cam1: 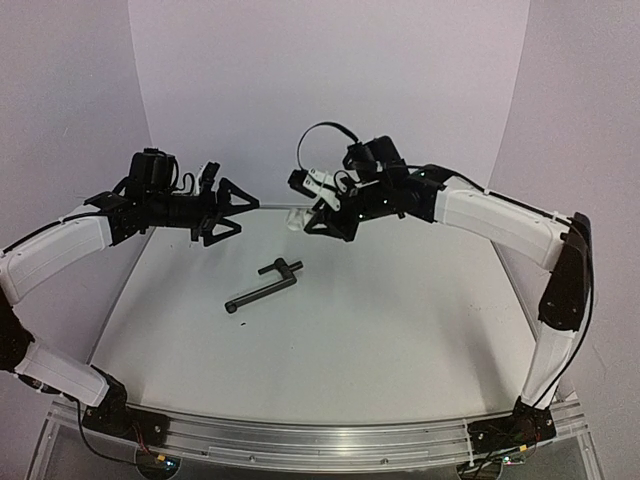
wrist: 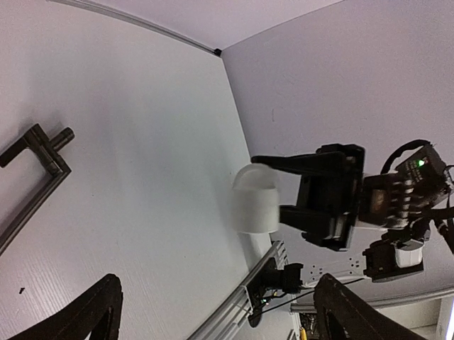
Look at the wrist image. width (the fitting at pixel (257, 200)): 1.4 inches.
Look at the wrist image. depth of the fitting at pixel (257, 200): 6.4 inches.
